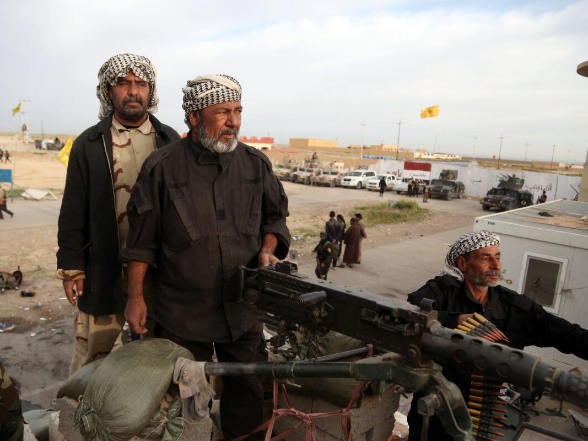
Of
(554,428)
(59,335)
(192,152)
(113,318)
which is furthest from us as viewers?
(59,335)

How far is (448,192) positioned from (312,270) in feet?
71.5

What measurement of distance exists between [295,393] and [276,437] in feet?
1.31

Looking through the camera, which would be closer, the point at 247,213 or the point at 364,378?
the point at 364,378

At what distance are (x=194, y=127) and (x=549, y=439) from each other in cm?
481

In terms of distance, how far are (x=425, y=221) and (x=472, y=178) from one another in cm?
1551

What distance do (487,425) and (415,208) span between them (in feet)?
69.6

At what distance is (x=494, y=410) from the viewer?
88.0 inches

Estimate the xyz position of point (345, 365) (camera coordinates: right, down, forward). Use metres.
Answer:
(0.19, 0.53, 1.58)

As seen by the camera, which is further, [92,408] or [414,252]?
[414,252]

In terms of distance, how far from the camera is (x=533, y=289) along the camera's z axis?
6179 mm

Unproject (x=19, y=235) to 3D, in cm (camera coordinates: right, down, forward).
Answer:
(-765, 42, 1196)

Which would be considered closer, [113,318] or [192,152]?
[192,152]

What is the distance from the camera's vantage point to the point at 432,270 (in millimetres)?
11476

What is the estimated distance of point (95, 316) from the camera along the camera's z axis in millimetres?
2625

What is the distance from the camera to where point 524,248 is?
241 inches

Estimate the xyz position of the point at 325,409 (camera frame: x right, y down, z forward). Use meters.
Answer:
(0.18, 1.11, 2.56)

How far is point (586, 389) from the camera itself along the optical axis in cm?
118

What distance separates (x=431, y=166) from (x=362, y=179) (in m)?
5.71

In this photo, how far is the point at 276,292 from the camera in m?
1.87

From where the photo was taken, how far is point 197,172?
7.36 ft

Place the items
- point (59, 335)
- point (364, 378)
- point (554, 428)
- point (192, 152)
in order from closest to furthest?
point (364, 378)
point (192, 152)
point (554, 428)
point (59, 335)

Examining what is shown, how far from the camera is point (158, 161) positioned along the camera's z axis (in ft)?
7.15
